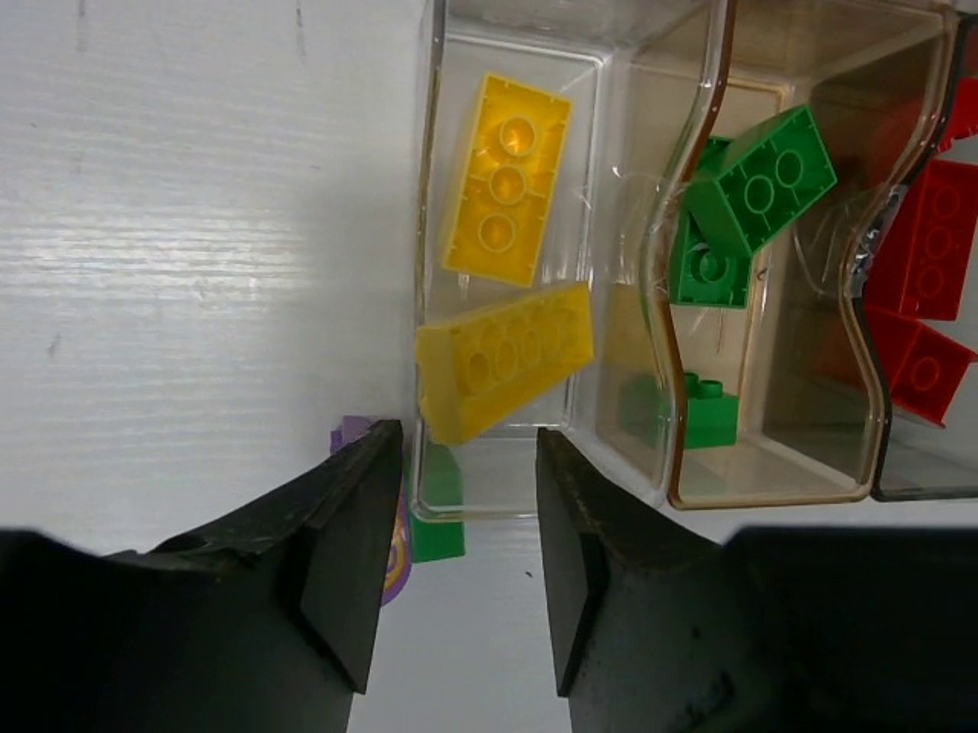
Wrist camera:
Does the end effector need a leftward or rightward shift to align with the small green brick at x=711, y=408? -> Looks like right.
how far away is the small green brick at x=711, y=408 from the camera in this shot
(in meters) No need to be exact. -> Depth: 0.22m.
